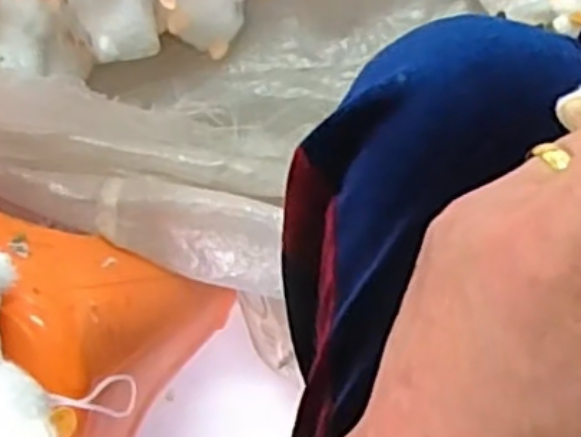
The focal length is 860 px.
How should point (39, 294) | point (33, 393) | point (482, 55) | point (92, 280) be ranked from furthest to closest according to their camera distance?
point (92, 280), point (39, 294), point (33, 393), point (482, 55)

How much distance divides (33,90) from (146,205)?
11.0 cm

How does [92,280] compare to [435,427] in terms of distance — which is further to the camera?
[92,280]

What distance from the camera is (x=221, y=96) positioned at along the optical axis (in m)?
0.740

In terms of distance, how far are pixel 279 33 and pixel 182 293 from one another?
26.6 cm

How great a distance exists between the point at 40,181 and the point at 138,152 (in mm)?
77

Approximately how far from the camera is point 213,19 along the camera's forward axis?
72.2cm

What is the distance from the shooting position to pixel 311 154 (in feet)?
1.106

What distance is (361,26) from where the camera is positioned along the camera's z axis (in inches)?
29.96

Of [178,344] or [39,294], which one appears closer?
[39,294]

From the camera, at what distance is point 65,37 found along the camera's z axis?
2.346ft

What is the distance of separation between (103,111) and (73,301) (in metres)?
0.169

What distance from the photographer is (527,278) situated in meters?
0.227

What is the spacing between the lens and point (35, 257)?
19.71 inches

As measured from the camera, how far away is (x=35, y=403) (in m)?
0.409

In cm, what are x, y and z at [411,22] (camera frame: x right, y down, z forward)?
(10.4, -17.1, 75.6)

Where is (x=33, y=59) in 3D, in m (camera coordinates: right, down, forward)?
(-0.214, -0.132, 0.698)

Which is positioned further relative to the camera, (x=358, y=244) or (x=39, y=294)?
(x=39, y=294)

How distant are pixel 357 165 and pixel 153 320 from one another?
28.6cm

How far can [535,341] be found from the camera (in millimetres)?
229

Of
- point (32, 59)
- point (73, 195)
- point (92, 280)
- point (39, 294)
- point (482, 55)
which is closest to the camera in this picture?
point (482, 55)

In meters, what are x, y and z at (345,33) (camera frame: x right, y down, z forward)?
(0.048, -0.163, 0.763)

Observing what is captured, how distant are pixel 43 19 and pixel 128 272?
25.0 centimetres
